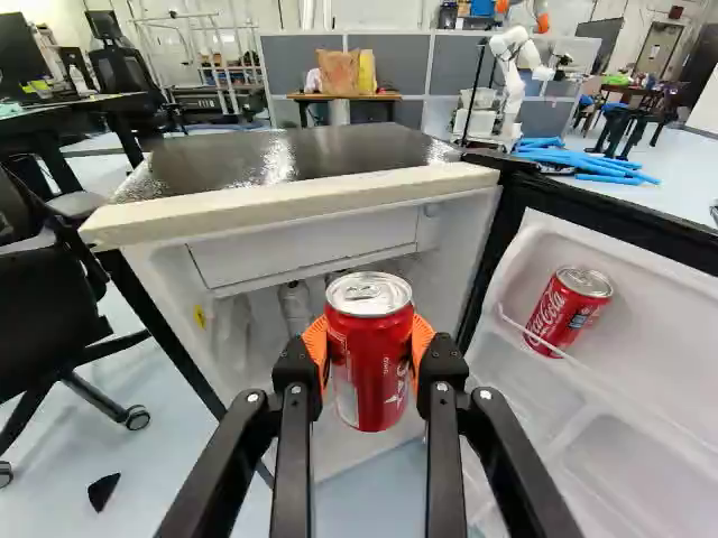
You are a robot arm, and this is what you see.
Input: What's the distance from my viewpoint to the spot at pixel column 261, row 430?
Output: Its depth is about 11.6 cm.
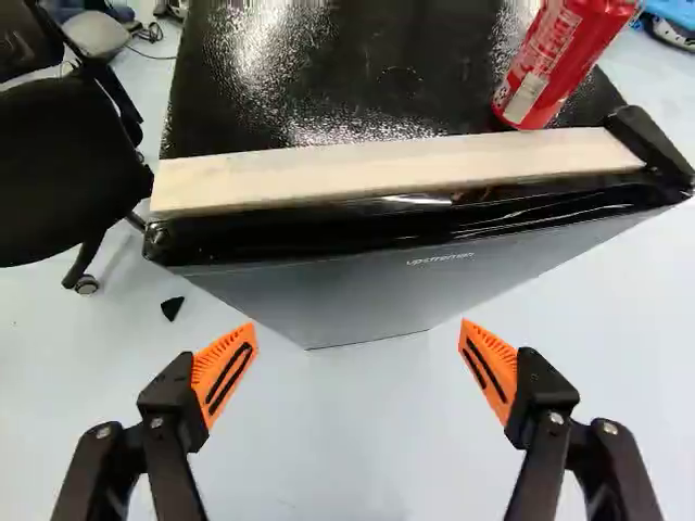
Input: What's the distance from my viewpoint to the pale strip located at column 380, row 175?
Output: Its depth is about 20.9 cm.
